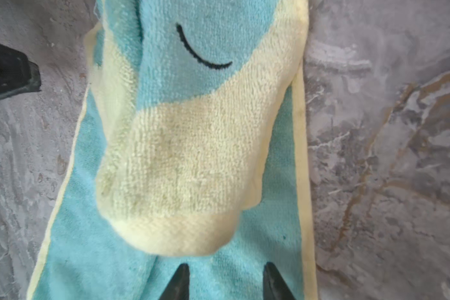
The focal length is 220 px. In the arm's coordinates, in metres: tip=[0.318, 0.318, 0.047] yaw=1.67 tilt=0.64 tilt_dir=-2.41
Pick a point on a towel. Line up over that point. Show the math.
Towel: pixel (189, 164)
Going straight down, the gripper lands at: (244, 251)
Gap right in the image ≈ -0.009 m
Gap up in the image ≈ 0.045 m
Image right, in the arm's axes = (cos(yaw), sin(yaw)) = (cos(1.67), sin(1.67)) = (-0.099, 0.995)
Image up, in the arm's axes = (-sin(yaw), cos(yaw)) = (-0.995, -0.099)
Move = gap right * image right + gap up * image up = -0.009 * (-0.099, 0.995) + 0.045 * (-0.995, -0.099) = (-0.044, -0.013) m
New position = tip + move = (0.318, 0.318) + (-0.044, -0.013) = (0.274, 0.305) m
Length of the move = sqrt((-0.044)^2 + (-0.013)^2) = 0.046 m
Already lined up (within 0.02 m)? 0.046 >= 0.02, so no
